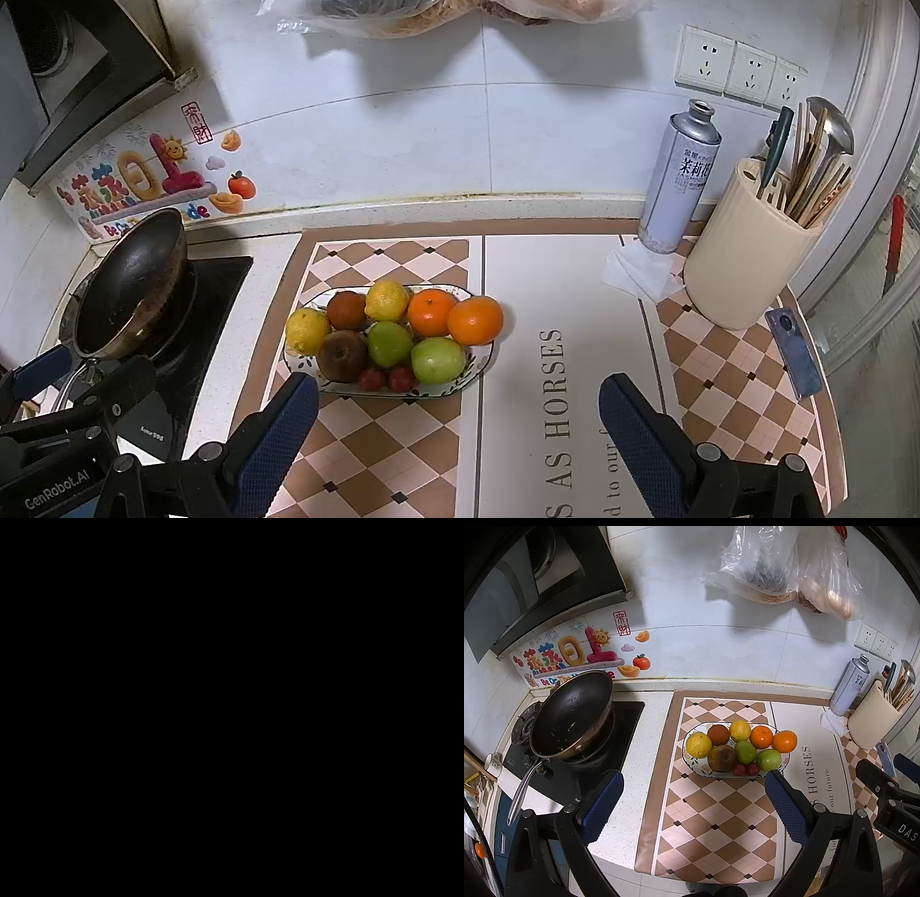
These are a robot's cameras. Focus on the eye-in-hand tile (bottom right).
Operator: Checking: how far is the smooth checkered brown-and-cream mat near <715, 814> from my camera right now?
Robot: I'd estimate 35.3 cm.
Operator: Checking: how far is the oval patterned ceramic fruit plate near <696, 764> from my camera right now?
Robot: I'd estimate 41.9 cm.
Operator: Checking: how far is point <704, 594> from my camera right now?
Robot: I'd estimate 35.2 cm.
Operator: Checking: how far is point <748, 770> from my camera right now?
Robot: I'd estimate 37.6 cm.
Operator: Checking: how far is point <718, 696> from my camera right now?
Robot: I'd estimate 58.1 cm.
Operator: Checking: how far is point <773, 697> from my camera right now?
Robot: I'd estimate 56.4 cm.
